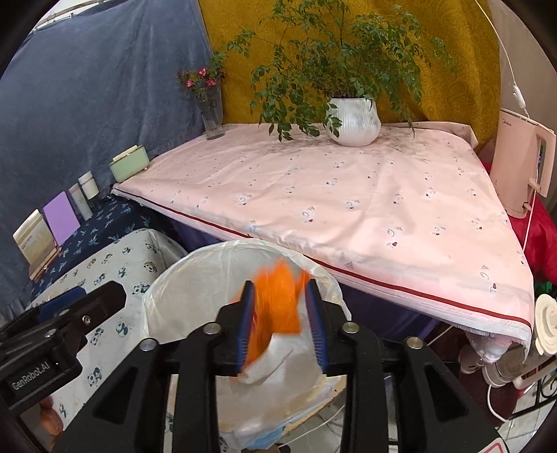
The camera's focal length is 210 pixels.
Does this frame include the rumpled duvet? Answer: No.
